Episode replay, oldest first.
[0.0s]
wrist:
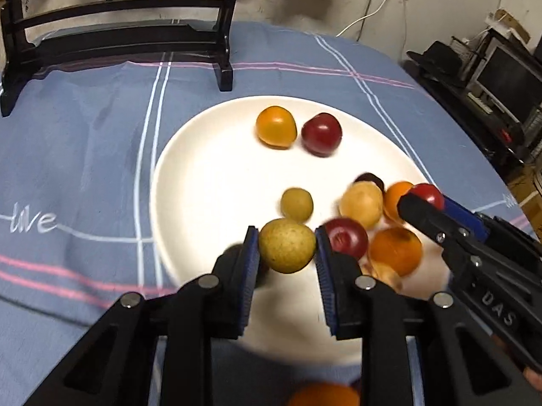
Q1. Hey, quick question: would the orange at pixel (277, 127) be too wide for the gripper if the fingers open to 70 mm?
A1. no

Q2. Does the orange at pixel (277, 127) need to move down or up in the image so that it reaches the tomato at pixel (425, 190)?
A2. down

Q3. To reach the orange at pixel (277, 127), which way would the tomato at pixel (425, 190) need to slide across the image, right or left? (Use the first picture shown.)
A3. left

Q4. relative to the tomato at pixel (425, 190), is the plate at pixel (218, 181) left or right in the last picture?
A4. left

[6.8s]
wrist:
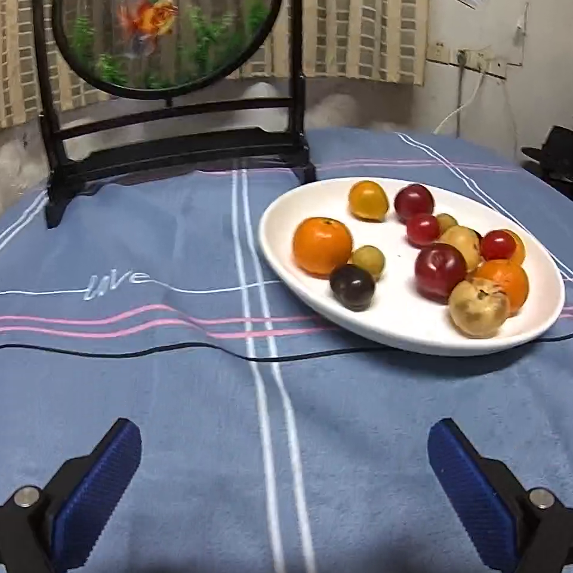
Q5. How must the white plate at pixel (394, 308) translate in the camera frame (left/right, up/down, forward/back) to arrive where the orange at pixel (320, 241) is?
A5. 50 mm to the left, 47 mm up and 7 mm forward

